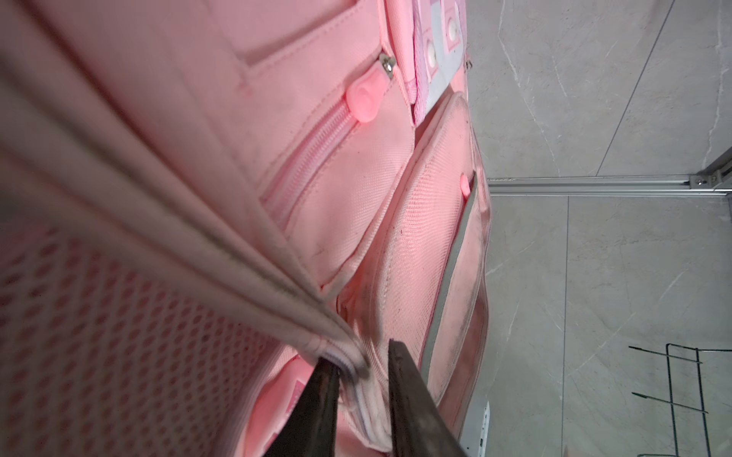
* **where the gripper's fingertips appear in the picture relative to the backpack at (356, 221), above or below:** below
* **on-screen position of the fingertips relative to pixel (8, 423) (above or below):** above
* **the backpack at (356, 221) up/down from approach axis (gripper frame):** 4.0 cm up
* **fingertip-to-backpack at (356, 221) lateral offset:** 0.4 cm to the left
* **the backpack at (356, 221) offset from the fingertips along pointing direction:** 3.1 cm
